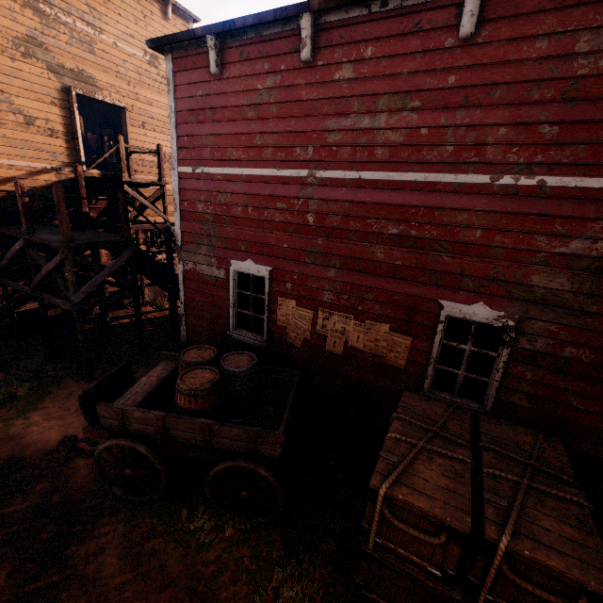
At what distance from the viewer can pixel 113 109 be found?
49.4ft

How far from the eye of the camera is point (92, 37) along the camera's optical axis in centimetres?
923

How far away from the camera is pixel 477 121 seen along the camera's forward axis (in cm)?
373

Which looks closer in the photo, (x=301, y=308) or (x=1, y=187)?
(x=301, y=308)

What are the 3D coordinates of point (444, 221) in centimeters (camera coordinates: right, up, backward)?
(198, 110, -417)

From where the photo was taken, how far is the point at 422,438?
12.8 ft

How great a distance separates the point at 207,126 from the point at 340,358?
16.3 ft

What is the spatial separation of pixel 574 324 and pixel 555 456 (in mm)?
1675

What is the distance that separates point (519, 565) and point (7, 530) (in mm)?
6267

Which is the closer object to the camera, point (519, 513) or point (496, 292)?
point (519, 513)

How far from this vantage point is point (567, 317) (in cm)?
380

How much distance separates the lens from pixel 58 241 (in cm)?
650

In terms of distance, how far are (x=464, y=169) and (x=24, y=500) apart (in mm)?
7922

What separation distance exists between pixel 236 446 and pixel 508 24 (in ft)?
20.1

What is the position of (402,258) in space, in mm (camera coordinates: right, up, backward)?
(1529, 647, -4551)

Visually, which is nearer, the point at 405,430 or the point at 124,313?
the point at 405,430

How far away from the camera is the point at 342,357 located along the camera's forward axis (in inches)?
216

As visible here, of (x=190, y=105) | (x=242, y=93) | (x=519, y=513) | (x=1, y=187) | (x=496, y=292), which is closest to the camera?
(x=519, y=513)

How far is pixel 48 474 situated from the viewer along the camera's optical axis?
500 centimetres

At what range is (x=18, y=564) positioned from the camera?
12.5 feet

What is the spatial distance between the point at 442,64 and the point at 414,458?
4.84 metres

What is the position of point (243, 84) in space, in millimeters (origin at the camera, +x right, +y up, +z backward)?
(-976, 3658, -5078)

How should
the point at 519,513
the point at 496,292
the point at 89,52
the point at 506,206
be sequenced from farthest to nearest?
the point at 89,52 > the point at 496,292 > the point at 506,206 > the point at 519,513
